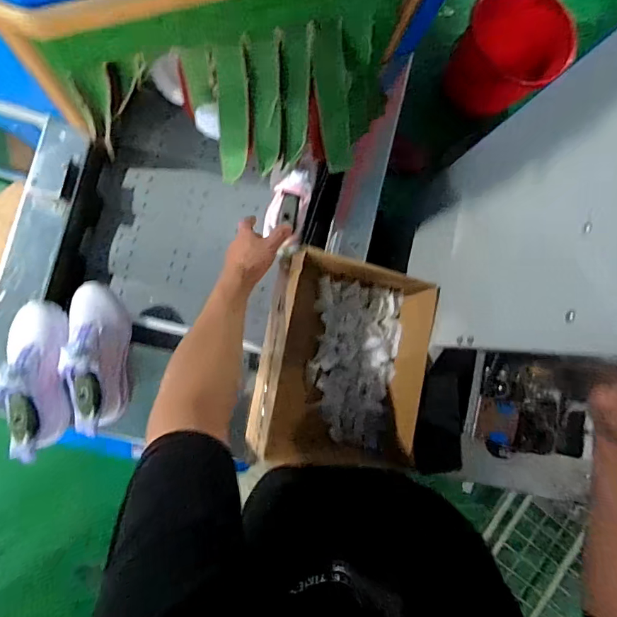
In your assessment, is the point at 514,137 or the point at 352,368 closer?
the point at 514,137

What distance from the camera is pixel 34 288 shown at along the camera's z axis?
2.323 feet

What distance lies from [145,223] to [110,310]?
0.201 metres

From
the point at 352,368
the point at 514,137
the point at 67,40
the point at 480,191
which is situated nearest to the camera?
the point at 67,40

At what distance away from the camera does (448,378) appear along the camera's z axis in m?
0.795

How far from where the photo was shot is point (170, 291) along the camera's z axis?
2.643ft

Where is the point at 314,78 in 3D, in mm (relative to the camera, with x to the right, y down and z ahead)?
(9, -352, 660)

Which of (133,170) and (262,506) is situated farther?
(133,170)

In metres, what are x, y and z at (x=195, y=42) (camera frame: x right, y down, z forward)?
(-0.159, -0.375, 0.606)

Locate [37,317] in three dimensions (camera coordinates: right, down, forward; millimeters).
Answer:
(-426, 14, 679)

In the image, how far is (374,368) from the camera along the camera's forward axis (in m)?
0.771

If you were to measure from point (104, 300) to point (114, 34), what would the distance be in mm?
372

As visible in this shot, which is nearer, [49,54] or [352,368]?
[49,54]

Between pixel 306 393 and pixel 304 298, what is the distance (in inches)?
6.42

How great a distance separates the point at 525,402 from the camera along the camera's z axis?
0.683 meters

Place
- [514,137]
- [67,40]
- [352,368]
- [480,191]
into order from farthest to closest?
[352,368]
[480,191]
[514,137]
[67,40]

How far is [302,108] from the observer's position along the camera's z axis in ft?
2.237

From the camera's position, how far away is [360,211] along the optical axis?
2.664 feet

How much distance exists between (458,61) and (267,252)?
1.236 metres

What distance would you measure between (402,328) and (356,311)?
3.62 inches

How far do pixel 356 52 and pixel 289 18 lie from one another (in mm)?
115

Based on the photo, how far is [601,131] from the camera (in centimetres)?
45.5

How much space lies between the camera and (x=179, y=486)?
0.552 meters
